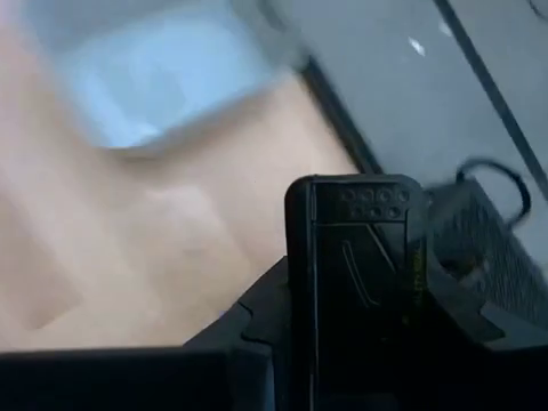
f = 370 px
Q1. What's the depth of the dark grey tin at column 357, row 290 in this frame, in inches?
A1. 3.1 inches

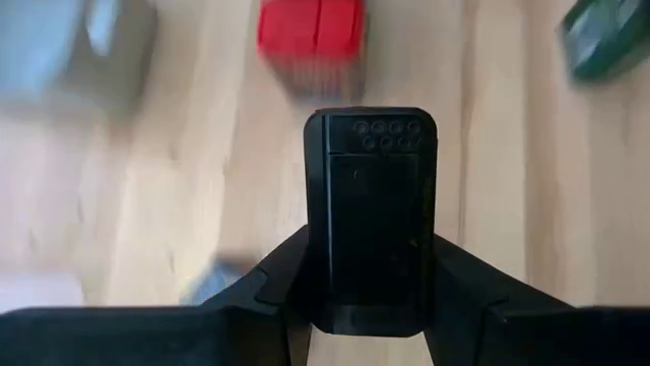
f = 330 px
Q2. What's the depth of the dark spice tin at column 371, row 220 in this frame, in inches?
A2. 3.1 inches

